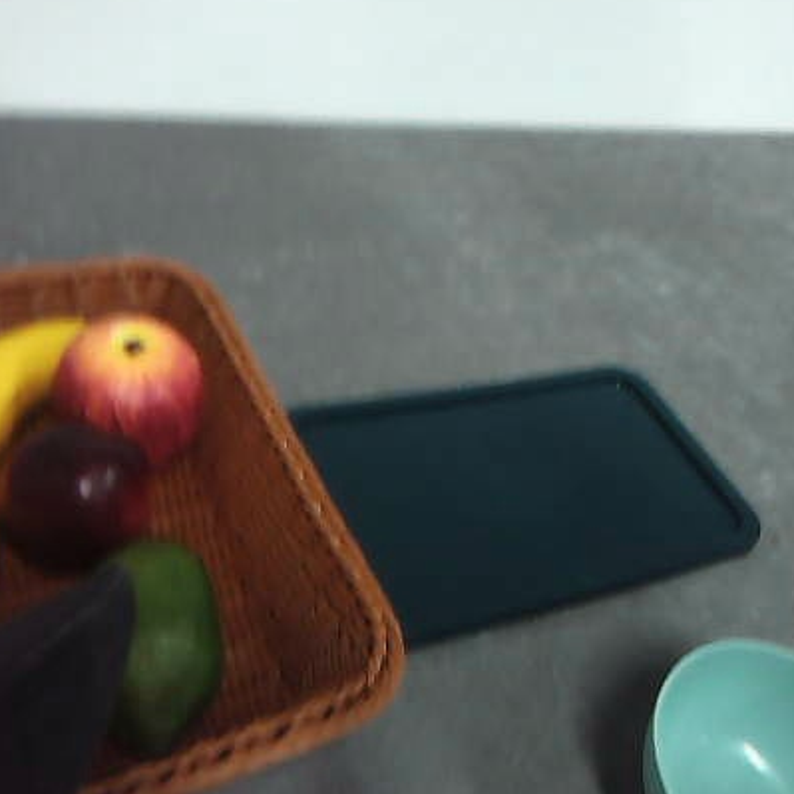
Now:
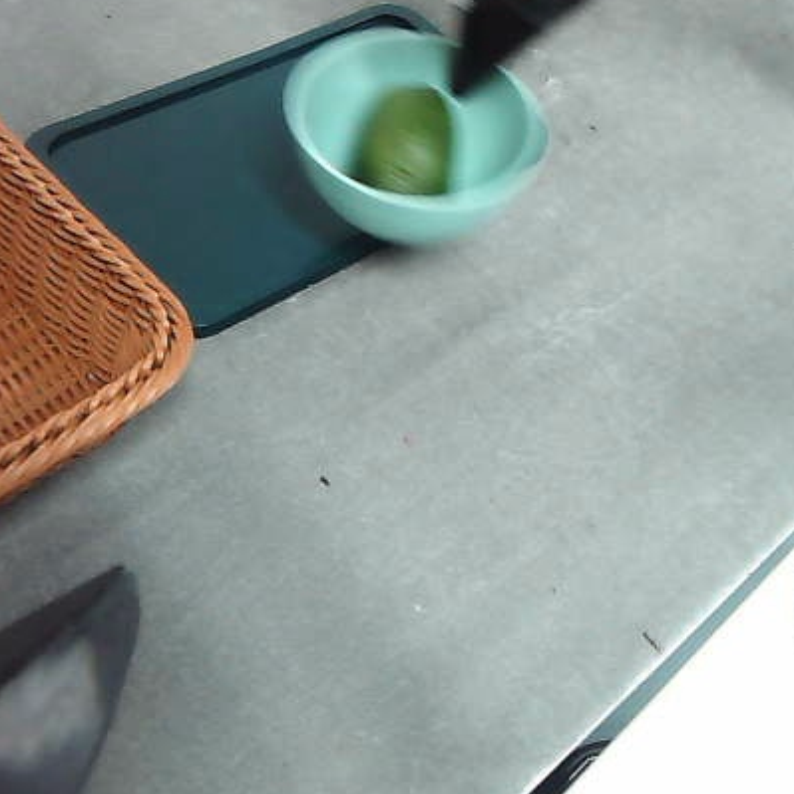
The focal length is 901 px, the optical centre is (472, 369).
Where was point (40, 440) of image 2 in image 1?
[236, 747]
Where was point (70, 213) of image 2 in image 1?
[318, 506]
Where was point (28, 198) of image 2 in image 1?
[282, 477]
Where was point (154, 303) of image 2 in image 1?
[375, 622]
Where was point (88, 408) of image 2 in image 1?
[289, 723]
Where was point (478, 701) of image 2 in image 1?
out of view
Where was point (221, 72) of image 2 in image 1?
[461, 394]
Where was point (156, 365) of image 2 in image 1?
[364, 692]
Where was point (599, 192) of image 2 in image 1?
out of view
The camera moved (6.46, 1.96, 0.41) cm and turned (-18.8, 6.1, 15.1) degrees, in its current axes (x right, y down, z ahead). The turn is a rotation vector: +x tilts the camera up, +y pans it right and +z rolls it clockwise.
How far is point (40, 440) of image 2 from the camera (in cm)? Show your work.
In image 1: (236, 747)
Lens distortion: small
Corrected for the turn = (236, 747) rotated by (18.8, -6.1, -15.1) degrees = (220, 496)
Disparity in x = 220 − 40 = 180 px
Pixels from centre = 220 − 472 = -252 px
Depth = (focal length × move right − pixels from centre × move ahead) / disparity = (901 × 6.46 − (-252) × 0.41) / 180 = (5820.46 − (-103.32)) / 180 = 5923.78 / 180 = 32.9 cm
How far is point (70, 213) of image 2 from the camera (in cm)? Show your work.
In image 1: (318, 506)
Lens distortion: small
Corrected for the turn = (318, 506) rotated by (18.8, -6.1, -15.1) degrees = (221, 260)
Disparity in x = 221 − 70 = 151 px
Pixels from centre = 221 − 472 = -251 px
Depth = (focal length × move right − pixels from centre × move ahead) / disparity = (901 × 6.46 − (-251) × 0.41) / 151 = (5820.46 − (-102.91)) / 151 = 5923.37 / 151 = 39.2 cm
